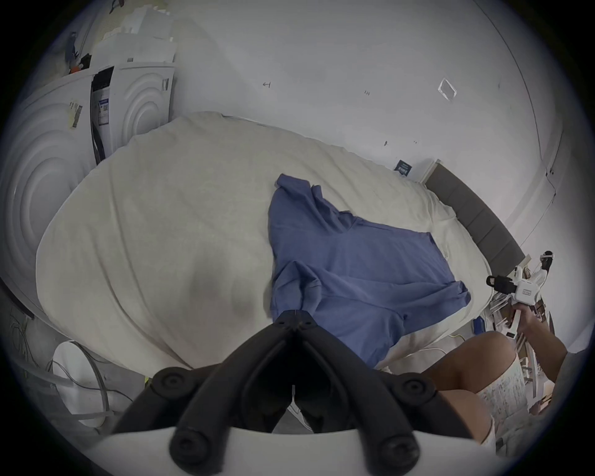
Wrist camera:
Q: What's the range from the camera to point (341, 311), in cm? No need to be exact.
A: approximately 25 cm
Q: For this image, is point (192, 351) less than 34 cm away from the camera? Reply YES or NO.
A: YES
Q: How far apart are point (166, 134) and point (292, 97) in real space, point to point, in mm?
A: approximately 811 mm
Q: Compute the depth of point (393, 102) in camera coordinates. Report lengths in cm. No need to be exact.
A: approximately 90 cm
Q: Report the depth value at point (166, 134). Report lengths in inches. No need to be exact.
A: approximately 18 in
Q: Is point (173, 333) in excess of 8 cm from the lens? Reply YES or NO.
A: YES
